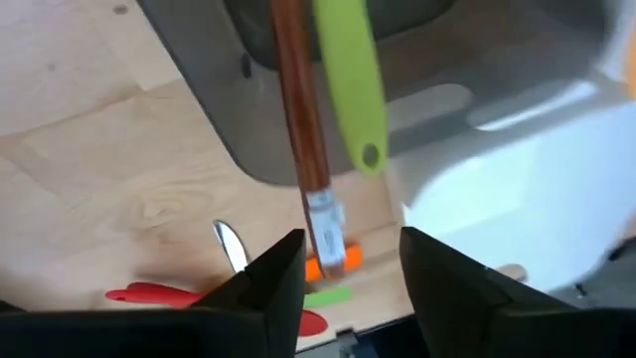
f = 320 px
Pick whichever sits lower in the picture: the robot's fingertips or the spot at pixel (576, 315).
the spot at pixel (576, 315)

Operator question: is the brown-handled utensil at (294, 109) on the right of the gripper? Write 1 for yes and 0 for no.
0

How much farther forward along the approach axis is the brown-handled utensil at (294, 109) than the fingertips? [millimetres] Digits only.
12

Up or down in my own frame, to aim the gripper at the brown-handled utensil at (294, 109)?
up

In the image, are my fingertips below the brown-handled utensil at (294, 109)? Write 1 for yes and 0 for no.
1

